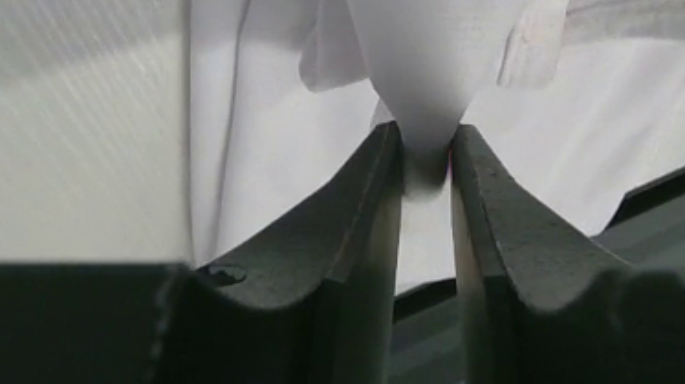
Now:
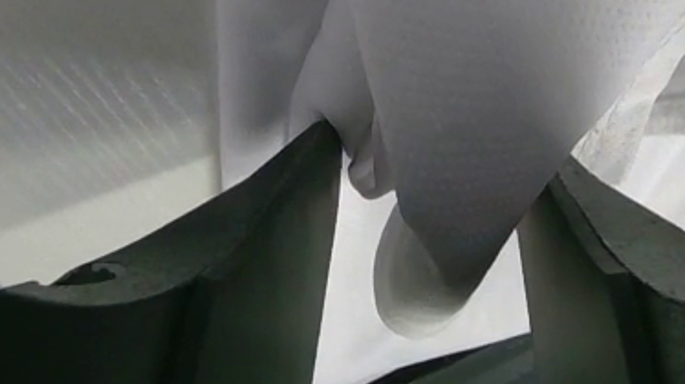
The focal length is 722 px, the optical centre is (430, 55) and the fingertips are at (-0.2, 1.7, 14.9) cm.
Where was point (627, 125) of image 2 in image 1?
[546, 28]
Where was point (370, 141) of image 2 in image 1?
[306, 41]
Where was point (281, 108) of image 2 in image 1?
[239, 16]
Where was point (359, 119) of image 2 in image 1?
[304, 26]
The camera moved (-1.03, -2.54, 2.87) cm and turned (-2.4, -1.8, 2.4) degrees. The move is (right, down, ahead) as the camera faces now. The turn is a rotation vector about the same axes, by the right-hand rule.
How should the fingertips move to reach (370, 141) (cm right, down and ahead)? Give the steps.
In image 1: (306, 41)
Lens distortion: small
Without the rotation = (306, 41) rotated by (2.4, 1.8, -2.4) degrees = (328, 16)
Parallax in y = 16 − 141 = -125 px
Pixels from centre = 16 − 55 = -39 px
Depth = (focal length × move down − pixels from centre × move ahead) ÷ parallax = (722 × (-2.54) − (-39) × 2.87) ÷ (-125) = (-1833.88 − (-111.93)) ÷ (-125) = -1721.95 ÷ (-125) = 13.8 cm
Right of the camera = (x − centre x) × depth ÷ focal length = (370 − 430) × 13.8 ÷ 722 = -1.1 cm
Down from the camera = (y − centre y) × depth ÷ focal length = (141 − 55) × 13.8 ÷ 722 = 1.6 cm
Offset = (right, down, depth) − fingertips = (-1.1, 1.6, 13.8) − (-0.2, 1.7, 14.9) = (-0.9, -0.1, -1.1) cm
Between the fingers? yes
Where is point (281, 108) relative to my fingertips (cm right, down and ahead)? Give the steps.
In image 1: (239, 16)
Lens distortion: small
Without the rotation = (239, 16) rotated by (2.4, 1.8, -2.4) degrees = (260, -6)
Parallax in y = -6 − 108 = -114 px
Pixels from centre = -6 − 55 = -61 px
Depth = (focal length × move down − pixels from centre × move ahead) ÷ parallax = (722 × (-2.54) − (-61) × 2.87) ÷ (-114) = (-1833.88 − (-175.07)) ÷ (-114) = -1658.81 ÷ (-114) = 14.6 cm
Right of the camera = (x − centre x) × depth ÷ focal length = (281 − 430) × 14.6 ÷ 722 = -3.0 cm
Down from the camera = (y − centre y) × depth ÷ focal length = (108 − 55) × 14.6 ÷ 722 = 1.1 cm
Offset = (right, down, depth) − fingertips = (-3.0, 1.1, 14.6) − (-0.2, 1.7, 14.9) = (-2.8, -0.6, -0.3) cm
Between the fingers? maybe
